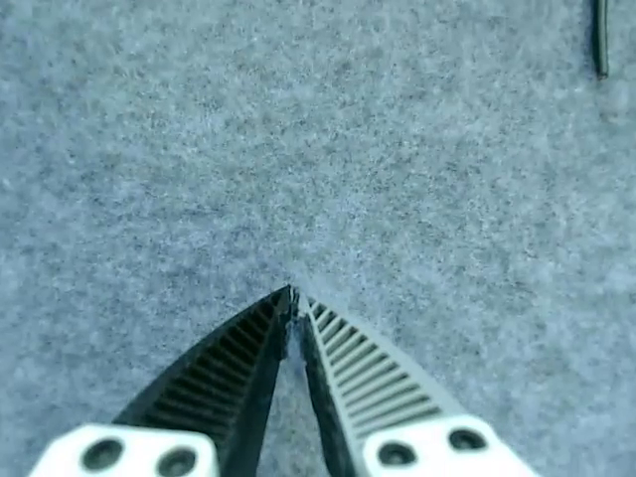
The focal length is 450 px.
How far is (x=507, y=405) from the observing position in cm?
13.2

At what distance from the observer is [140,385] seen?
0.428ft

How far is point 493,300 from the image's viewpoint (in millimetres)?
134

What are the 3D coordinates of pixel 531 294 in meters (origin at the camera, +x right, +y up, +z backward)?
(0.064, -0.017, -0.134)

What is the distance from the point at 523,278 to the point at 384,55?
0.080 m

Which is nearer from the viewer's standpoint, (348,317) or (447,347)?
(348,317)

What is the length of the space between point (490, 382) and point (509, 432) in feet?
0.050

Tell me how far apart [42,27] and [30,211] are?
0.186 feet

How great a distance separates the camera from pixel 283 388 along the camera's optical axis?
13.0 centimetres

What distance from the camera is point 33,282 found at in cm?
13.1

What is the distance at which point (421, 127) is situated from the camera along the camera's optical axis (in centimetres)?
13.7

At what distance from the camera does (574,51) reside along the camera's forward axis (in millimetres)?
139

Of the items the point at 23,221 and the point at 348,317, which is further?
the point at 23,221

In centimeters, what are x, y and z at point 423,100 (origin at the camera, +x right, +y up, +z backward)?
(3.3, 4.2, -13.7)

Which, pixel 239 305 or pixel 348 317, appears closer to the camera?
pixel 348 317

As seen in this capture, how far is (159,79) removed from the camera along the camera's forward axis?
13.6cm

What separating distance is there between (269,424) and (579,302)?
3.87 inches

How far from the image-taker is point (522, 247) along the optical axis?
135 millimetres

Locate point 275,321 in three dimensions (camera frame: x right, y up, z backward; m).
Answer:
(-0.010, -0.021, -0.113)

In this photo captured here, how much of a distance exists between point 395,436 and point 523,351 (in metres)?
0.078

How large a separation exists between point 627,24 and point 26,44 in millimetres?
187
